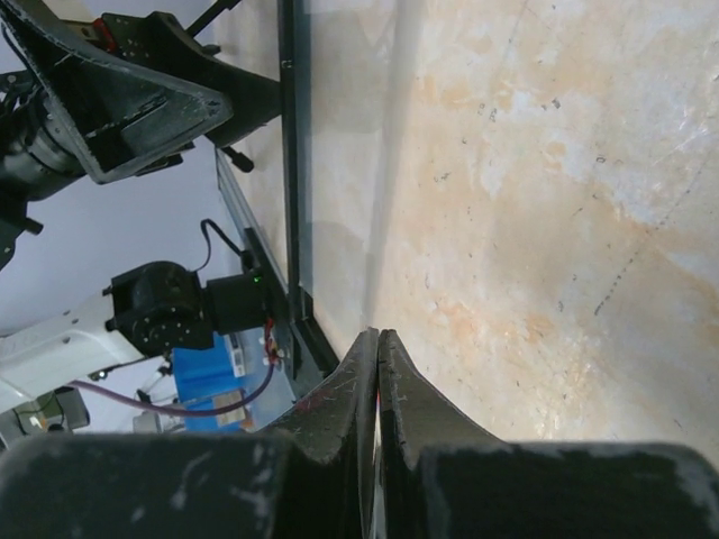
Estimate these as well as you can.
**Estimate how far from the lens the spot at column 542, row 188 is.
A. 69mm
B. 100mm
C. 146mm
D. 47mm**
C

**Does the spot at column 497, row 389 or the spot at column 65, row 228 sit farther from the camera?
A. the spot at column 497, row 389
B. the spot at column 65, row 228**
B

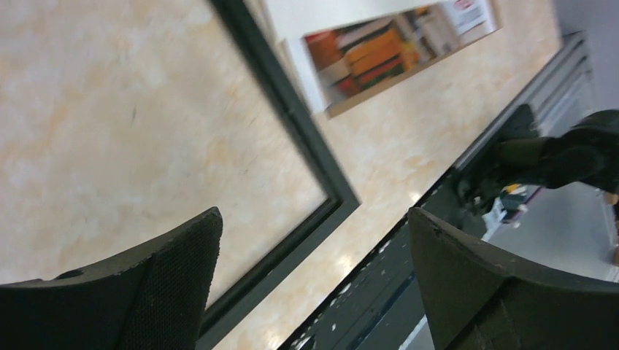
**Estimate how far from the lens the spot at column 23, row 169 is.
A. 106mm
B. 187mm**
B

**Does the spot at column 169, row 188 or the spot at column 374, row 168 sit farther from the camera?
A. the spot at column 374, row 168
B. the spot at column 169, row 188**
A

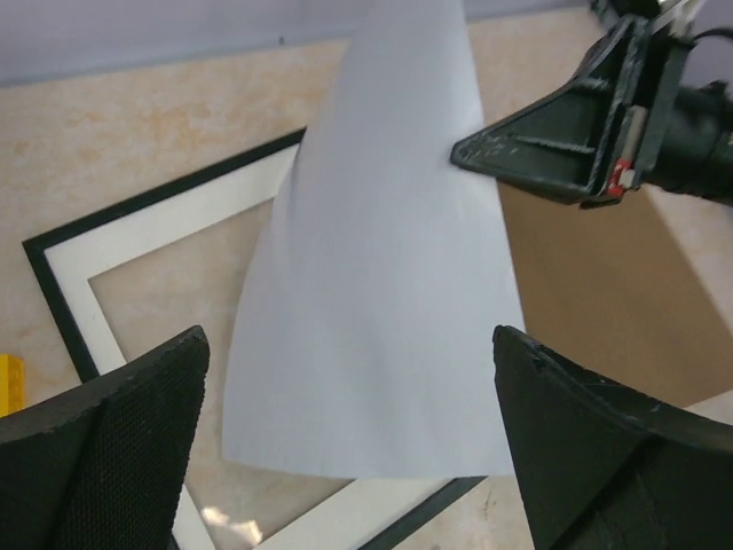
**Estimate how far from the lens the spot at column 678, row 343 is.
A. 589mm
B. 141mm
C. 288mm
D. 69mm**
A

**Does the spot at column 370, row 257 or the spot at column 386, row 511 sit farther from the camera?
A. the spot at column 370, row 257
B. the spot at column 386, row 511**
B

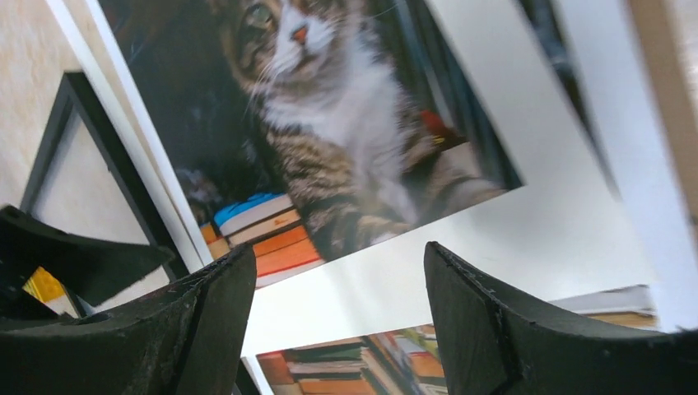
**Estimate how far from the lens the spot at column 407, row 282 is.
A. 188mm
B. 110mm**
A

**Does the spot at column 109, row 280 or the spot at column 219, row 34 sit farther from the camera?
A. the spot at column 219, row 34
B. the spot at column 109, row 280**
B

